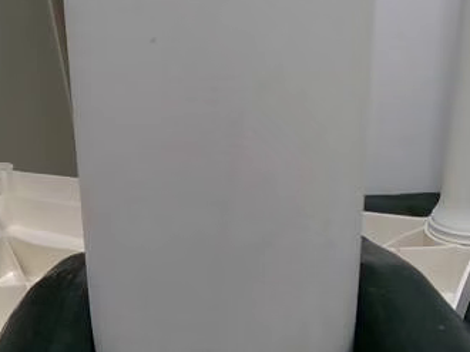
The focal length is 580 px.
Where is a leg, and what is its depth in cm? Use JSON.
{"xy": [218, 174], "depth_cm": 5.7}
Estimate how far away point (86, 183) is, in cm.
6.4
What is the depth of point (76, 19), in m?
0.061
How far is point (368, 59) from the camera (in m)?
0.061
